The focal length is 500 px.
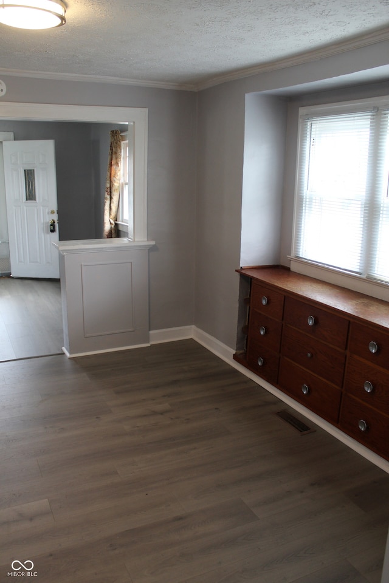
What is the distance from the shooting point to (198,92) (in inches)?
182

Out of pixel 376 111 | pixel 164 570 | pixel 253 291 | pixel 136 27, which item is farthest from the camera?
pixel 253 291

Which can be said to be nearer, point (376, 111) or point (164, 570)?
point (164, 570)

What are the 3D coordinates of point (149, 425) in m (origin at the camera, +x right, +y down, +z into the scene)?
(-0.31, 0.91, 3.40)

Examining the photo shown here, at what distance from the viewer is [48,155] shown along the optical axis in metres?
6.98

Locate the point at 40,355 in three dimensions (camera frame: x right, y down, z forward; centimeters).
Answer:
(-141, 59, 457)

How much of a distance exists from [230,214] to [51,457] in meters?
2.40

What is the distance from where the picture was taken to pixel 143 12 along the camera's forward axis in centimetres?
244

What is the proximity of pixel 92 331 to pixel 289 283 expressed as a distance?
192 cm

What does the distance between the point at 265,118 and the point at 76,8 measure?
1.99 m

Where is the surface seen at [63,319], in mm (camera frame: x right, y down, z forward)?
(-1218, 257, 4645)

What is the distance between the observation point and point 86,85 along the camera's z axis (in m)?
4.21

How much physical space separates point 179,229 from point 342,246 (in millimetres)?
1723

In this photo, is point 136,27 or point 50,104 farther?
point 50,104

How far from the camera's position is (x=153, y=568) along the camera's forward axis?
2201 millimetres

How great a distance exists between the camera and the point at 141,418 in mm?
3494

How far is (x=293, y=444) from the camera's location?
3191 mm

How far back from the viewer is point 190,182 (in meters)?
4.80

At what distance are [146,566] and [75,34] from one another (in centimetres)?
281

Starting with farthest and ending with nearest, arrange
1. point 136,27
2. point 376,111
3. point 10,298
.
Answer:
point 10,298, point 376,111, point 136,27

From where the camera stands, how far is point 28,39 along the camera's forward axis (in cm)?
297

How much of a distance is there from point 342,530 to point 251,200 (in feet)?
8.43

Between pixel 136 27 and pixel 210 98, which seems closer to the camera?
pixel 136 27
